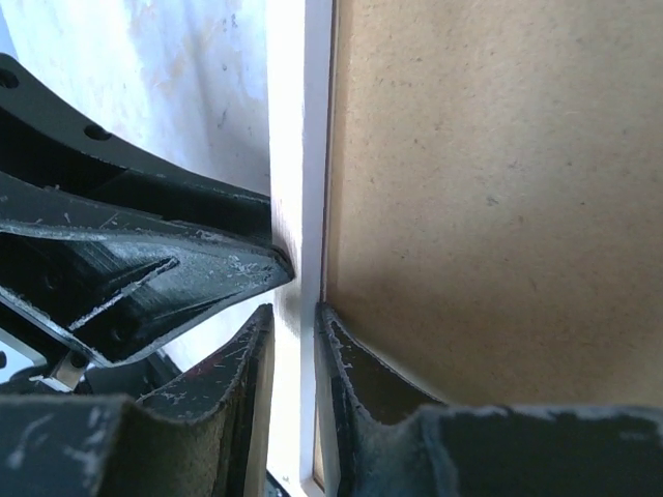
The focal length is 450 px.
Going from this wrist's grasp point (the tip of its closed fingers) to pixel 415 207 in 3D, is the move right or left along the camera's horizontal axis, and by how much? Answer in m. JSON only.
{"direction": "right", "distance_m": 0.032}

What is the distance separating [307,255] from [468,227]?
51 millimetres

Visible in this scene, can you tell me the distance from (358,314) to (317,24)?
79 mm

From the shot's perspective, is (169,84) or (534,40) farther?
(169,84)

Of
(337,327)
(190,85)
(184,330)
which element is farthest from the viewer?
(190,85)

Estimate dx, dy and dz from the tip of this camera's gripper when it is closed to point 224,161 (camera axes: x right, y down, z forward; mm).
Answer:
(-35, -60, 45)

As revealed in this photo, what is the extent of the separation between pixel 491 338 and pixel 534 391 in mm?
14

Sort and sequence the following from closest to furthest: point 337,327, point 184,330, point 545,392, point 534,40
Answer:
point 534,40
point 545,392
point 337,327
point 184,330

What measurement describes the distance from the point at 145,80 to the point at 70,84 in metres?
0.192

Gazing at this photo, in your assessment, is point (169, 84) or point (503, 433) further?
point (169, 84)

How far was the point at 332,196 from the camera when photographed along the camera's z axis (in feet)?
0.421

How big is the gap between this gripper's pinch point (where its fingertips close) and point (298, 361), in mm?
19

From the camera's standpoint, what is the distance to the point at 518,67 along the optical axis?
0.079 meters

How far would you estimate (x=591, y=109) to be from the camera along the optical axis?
7.3cm

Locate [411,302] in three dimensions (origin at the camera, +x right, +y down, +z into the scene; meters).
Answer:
(0.021, 0.014, 0.119)

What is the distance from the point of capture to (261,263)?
0.130 m

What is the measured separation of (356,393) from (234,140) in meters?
0.130

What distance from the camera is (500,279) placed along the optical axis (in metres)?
0.096

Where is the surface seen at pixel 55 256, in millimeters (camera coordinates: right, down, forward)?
(-88, 2, 137)

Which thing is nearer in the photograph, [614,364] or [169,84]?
[614,364]

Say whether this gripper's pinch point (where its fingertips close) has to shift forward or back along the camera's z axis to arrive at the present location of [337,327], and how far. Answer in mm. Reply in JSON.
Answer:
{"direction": "back", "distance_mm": 29}

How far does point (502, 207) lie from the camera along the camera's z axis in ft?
0.297

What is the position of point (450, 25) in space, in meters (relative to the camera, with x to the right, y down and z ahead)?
(0.022, -0.042, 0.086)

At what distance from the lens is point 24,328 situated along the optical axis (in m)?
0.146

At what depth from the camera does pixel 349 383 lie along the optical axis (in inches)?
3.30

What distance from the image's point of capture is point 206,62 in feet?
0.579

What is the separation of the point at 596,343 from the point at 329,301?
0.250 ft
